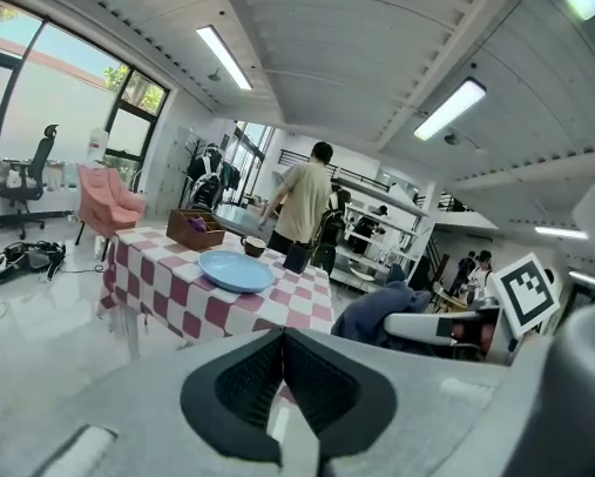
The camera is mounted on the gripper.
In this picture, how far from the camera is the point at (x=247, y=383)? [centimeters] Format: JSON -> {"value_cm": 6.6}
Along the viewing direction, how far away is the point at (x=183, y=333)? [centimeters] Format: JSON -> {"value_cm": 44.4}
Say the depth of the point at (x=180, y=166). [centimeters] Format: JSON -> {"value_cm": 284.2}
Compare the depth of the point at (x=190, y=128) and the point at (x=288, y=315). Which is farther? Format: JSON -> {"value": "point at (x=190, y=128)"}
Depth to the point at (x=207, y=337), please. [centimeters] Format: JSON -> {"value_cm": 43.2}
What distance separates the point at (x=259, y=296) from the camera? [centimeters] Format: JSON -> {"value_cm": 49.1}
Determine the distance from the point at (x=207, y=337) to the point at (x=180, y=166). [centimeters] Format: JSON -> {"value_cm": 352.9}
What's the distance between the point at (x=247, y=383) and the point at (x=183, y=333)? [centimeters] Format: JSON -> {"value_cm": 54.7}
